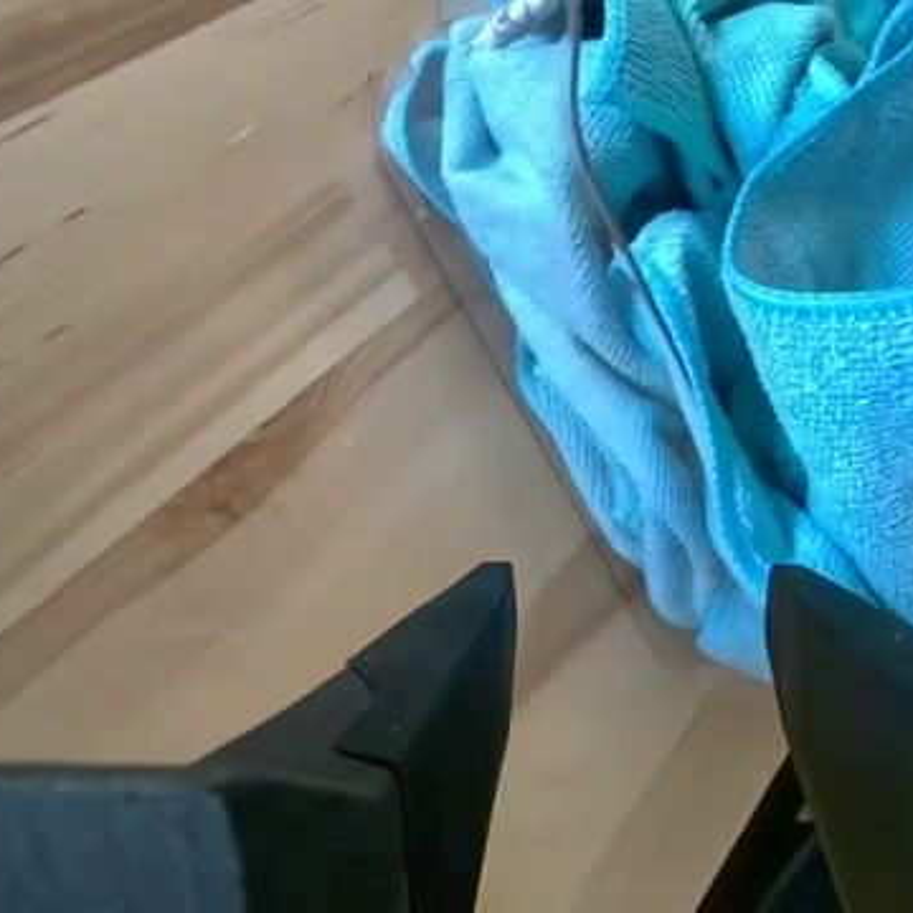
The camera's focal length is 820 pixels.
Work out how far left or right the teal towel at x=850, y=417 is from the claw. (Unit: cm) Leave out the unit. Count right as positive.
4.4

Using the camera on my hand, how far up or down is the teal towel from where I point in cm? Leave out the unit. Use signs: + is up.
0.8

